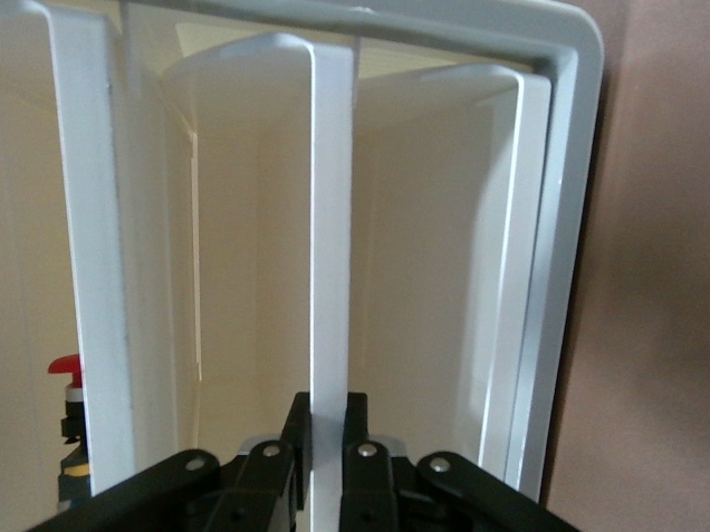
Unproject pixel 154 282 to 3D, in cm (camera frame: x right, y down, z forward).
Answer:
(-7.4, 0.6, 15.9)

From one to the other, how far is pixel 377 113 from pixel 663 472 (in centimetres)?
19.3

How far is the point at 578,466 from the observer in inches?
6.12

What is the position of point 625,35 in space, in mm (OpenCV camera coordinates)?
(89, -76, 141)

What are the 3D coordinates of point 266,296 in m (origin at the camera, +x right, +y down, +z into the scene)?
(-0.082, 0.028, 0.402)

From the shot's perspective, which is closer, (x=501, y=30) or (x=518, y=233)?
(x=501, y=30)

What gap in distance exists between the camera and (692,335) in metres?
0.119

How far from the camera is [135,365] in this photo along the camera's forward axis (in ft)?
0.430

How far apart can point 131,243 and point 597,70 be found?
0.523 feet

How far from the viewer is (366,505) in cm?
8.9

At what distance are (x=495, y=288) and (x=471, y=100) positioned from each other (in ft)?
0.254

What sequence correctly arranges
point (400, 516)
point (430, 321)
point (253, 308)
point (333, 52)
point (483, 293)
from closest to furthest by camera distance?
1. point (400, 516)
2. point (333, 52)
3. point (483, 293)
4. point (430, 321)
5. point (253, 308)

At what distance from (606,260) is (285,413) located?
26.4 centimetres

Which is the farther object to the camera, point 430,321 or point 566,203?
point 430,321

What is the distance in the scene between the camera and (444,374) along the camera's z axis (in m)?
0.211

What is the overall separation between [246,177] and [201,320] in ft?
0.495

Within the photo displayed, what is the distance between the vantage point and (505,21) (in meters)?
0.132

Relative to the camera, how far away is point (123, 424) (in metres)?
0.126

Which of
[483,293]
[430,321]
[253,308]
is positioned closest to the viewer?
[483,293]

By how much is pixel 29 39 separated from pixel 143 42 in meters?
0.033

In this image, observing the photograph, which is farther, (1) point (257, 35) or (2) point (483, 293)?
(2) point (483, 293)

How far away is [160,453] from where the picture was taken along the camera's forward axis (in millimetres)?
159

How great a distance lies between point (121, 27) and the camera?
0.388 feet
